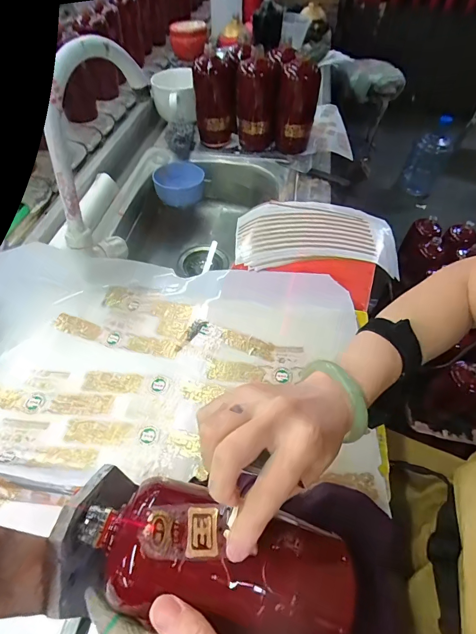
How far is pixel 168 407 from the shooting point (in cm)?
40.9

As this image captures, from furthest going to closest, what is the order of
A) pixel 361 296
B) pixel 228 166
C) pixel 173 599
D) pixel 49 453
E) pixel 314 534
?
1. pixel 228 166
2. pixel 361 296
3. pixel 49 453
4. pixel 314 534
5. pixel 173 599

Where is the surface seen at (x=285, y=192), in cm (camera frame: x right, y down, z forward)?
(9.9, -25.7, 71.5)

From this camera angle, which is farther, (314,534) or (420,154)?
(420,154)

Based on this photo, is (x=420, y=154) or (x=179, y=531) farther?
(x=420, y=154)

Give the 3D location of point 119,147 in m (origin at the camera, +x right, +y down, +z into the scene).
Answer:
(-0.256, -0.364, 0.745)

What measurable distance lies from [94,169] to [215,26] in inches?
42.44

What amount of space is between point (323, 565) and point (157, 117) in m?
0.974

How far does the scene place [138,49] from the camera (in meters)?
1.113

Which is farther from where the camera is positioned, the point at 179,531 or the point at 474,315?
the point at 474,315

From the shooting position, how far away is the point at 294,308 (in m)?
0.507

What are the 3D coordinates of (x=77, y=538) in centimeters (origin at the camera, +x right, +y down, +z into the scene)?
(-10.9, 15.1, 23.5)

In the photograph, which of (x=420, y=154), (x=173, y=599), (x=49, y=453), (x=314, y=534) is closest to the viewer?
(x=173, y=599)

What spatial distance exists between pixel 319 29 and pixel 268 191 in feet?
3.202

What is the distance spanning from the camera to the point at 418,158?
1850 mm

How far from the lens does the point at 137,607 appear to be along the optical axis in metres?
0.214

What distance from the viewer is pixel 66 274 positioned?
1.633 ft

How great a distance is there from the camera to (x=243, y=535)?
0.207m

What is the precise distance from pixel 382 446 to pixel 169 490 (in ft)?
0.802

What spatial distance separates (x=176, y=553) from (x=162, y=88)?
959 millimetres

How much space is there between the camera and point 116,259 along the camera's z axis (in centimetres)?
50.7

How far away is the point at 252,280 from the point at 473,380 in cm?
50.7

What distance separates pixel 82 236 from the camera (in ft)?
1.547
